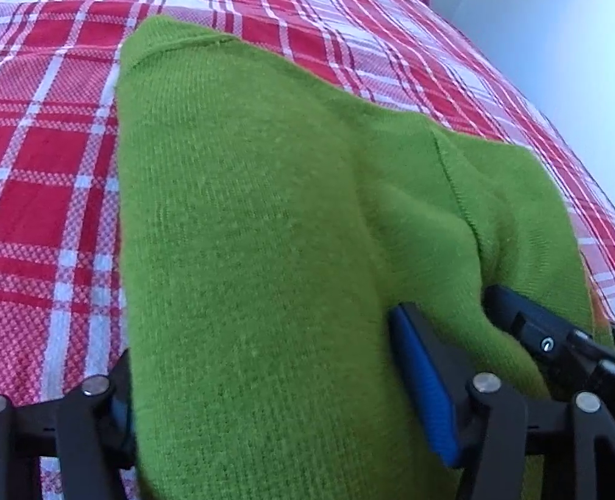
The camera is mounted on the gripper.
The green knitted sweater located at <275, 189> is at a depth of ten centimetres.
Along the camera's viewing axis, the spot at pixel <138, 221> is nine centimetres out.
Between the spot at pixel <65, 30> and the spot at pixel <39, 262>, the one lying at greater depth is the spot at pixel <65, 30>.
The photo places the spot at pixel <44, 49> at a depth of seventeen centimetres.
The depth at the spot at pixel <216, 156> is ten centimetres.
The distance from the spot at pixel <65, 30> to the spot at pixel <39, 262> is nineteen centimetres.
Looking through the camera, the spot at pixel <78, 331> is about ten centimetres away.
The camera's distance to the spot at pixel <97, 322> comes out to eleven centimetres.
